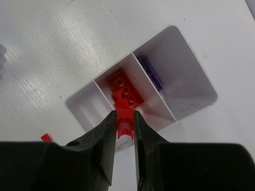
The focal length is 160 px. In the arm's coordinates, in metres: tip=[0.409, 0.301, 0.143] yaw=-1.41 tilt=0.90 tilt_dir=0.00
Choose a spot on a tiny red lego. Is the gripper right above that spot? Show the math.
Tiny red lego: at (124, 127)
Where the gripper would land: (125, 114)
Gap right in the image ≈ -0.002 m
Gap up in the image ≈ -0.009 m
Image right, in the arm's axes = (cos(yaw), sin(yaw)) = (cos(-1.41), sin(-1.41)) = (0.160, -0.987)
Image up, in the arm's axes = (-sin(yaw), cos(yaw)) = (0.987, 0.160)
Move = gap right × image right + gap up × image up = -0.002 × (0.160, -0.987) + (-0.009) × (0.987, 0.160) = (-0.009, 0.001) m
Target = tip + move = (0.409, 0.301) + (-0.009, 0.001) = (0.400, 0.302) m
Length of the move = √((-0.009)² + 0.001²) = 0.009 m
Lined up (within 0.02 m)? 0.009 < 0.02, so yes
